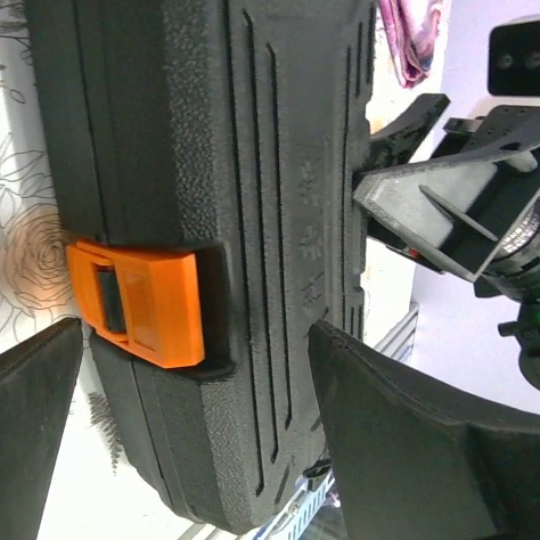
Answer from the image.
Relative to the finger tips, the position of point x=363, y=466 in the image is lower.
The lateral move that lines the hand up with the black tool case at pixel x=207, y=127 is 5 millimeters right.
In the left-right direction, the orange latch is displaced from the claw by 13 millimeters left.
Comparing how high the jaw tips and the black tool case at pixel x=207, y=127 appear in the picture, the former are lower.
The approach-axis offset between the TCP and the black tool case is 19 millimeters.
